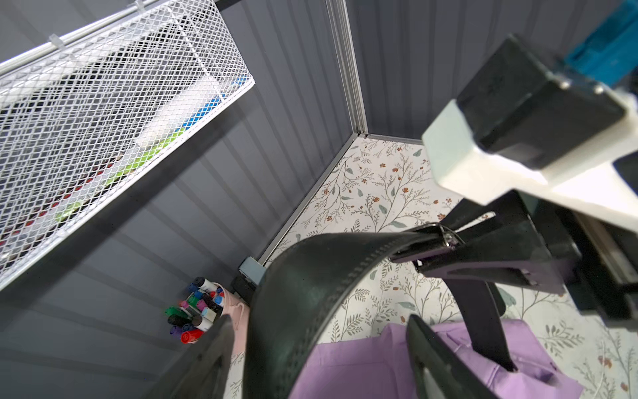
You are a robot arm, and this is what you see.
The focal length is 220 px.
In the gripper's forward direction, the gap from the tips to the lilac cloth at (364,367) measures 145 mm.
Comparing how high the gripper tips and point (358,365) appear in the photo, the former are higher.
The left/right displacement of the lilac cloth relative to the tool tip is 74 mm to the right.
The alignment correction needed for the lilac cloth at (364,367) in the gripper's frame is 74 mm to the right and 303 mm down.
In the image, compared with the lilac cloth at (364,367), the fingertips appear higher.
